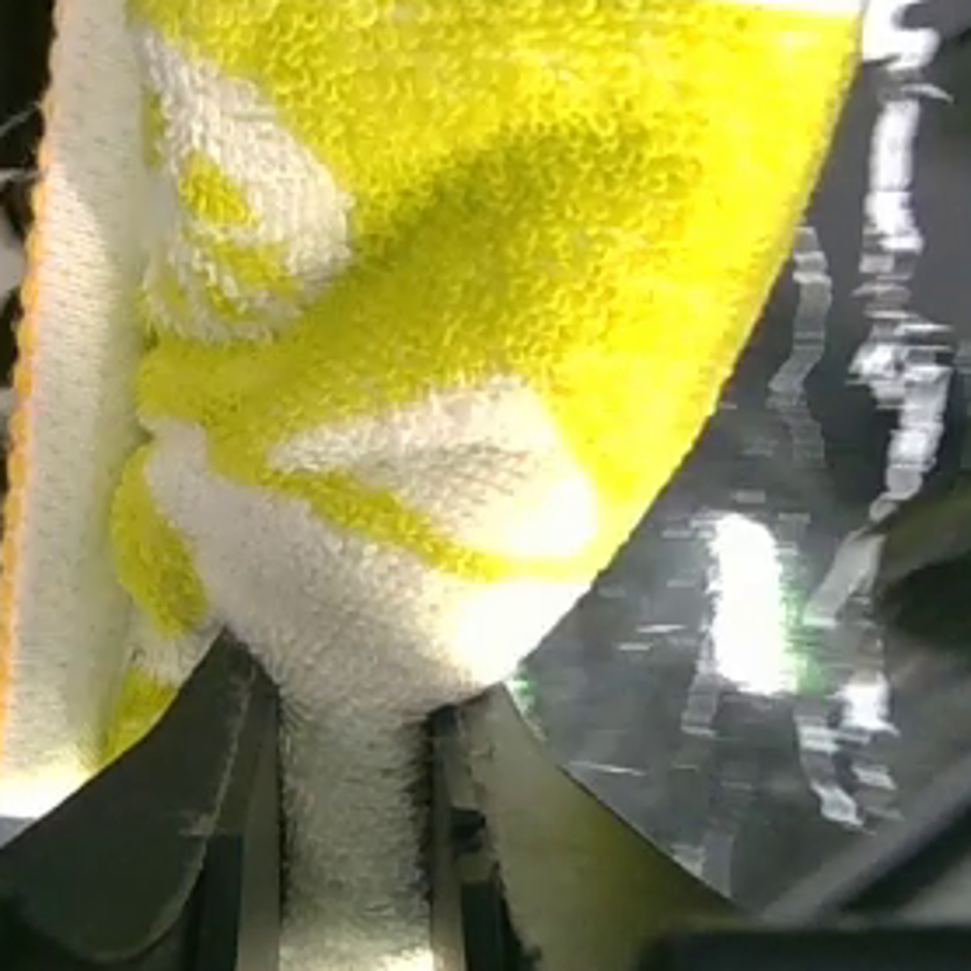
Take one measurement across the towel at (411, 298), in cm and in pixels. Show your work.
True size ≈ 6.4 cm
Edge pixels: (29, 246), (742, 344)
Apparent size = √((742 - 29)² + (344 - 246)²) = 720 px
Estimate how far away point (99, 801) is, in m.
0.09
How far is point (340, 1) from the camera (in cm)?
9.6
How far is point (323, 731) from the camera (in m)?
0.12
